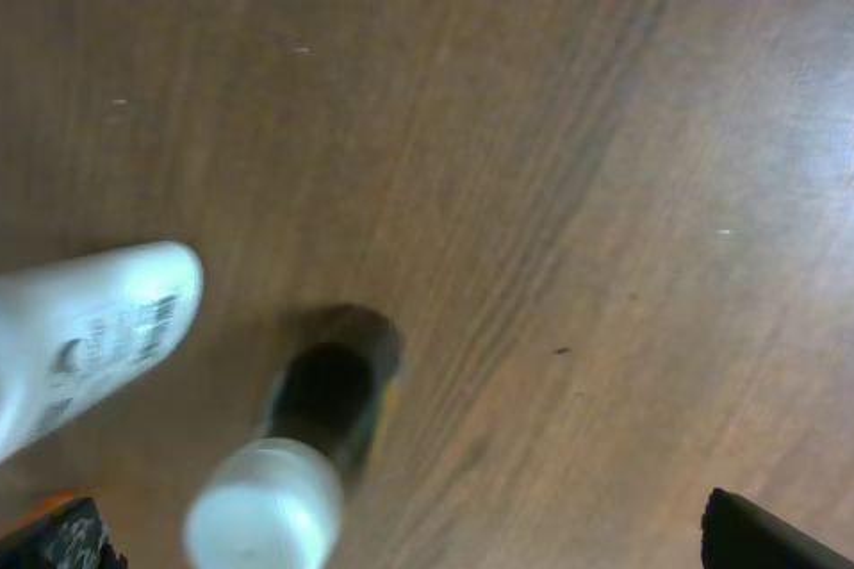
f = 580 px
Operator: Suppose a haze effect is added that grows stronger toward the top of the picture; which of the white cap at (266, 514) or the white spray bottle at (40, 338) looks hazier?
Robot: the white spray bottle
Operator: If the white spray bottle at (40, 338) were moved across to the opposite side of the gripper, which way would it go in the image, right or left?
Robot: right
Operator: To crop this photo so the white spray bottle at (40, 338) is cut out but the white cap at (266, 514) stays in, which side should be trimmed: left or right?
Robot: left
Operator: Which is safer from a crop that removes the top part of the photo, the white cap at (266, 514) or the white spray bottle at (40, 338)?
Robot: the white cap
